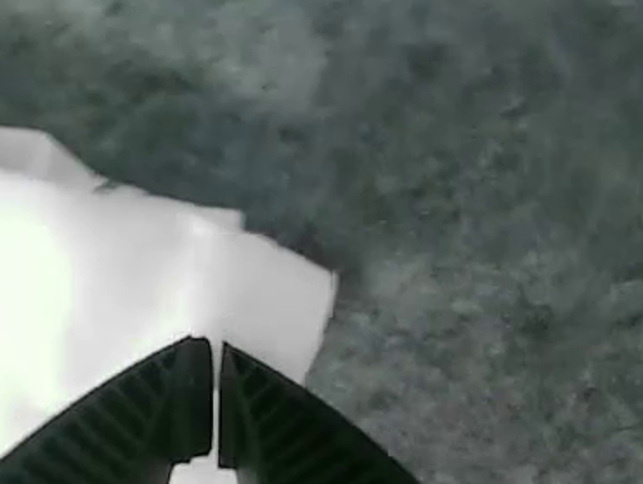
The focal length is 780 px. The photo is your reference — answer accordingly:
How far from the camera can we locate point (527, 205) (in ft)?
0.518

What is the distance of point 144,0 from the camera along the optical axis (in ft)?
0.446

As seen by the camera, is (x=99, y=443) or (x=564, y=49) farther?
(x=564, y=49)

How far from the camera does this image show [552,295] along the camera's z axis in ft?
0.545

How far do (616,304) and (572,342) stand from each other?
12 millimetres

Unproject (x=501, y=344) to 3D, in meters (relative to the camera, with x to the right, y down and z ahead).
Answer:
(0.037, 0.021, 0.170)

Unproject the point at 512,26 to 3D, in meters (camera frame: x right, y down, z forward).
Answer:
(0.034, -0.038, 0.144)

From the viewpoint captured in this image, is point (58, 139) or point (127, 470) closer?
point (127, 470)

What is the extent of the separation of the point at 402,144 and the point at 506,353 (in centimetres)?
5.2

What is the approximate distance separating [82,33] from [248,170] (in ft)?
0.129

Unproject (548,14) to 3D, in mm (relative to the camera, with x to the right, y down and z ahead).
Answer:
(40, -40, 144)

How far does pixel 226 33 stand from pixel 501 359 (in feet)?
0.291

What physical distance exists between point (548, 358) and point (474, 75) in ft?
0.209

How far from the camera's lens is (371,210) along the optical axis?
0.155 meters

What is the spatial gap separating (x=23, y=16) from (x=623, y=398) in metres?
0.145

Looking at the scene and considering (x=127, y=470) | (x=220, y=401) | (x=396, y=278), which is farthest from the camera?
(x=396, y=278)

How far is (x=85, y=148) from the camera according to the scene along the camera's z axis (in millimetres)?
145

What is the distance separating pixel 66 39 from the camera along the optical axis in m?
0.137

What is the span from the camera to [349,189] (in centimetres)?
15.3

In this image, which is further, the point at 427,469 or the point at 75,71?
the point at 427,469

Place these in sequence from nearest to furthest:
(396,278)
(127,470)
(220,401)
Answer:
(127,470) → (220,401) → (396,278)

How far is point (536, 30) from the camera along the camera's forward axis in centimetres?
14.5

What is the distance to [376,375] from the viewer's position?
0.170 meters
